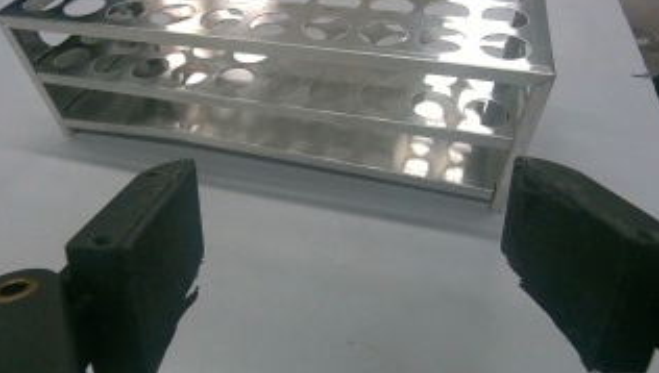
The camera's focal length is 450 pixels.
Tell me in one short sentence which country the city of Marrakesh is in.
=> Marrakesh is in Morocco.
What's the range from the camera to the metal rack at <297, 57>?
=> The camera is separated from the metal rack at <297, 57> by 181 millimeters.
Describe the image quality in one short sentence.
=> The image is a bit grainy and soft, with bright reflections on the shiny metal.
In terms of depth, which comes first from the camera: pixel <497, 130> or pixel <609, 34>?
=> Of pixel <497, 130> and pixel <609, 34>, the camera is closer to pixel <497, 130>.
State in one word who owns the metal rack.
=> Unknown
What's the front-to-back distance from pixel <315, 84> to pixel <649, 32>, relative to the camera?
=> The camera's distance to pixel <649, 32> is greater than its distance to pixel <315, 84> by 1476 millimeters.
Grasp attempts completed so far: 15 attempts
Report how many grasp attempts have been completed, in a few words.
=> 15 attempts completed
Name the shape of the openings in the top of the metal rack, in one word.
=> Round
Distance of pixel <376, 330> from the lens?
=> The image puts pixel <376, 330> at a depth of 171 millimeters.
